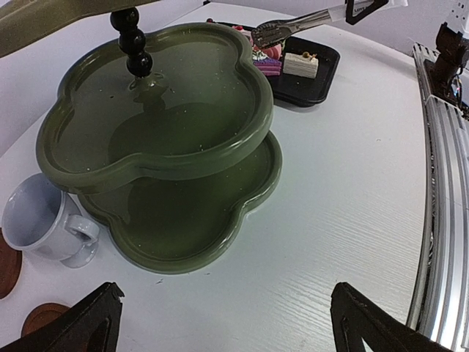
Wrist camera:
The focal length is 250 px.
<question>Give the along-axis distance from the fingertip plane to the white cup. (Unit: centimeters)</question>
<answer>About 12.6 centimeters.</answer>
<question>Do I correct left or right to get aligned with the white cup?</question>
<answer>From what I can see, left.</answer>
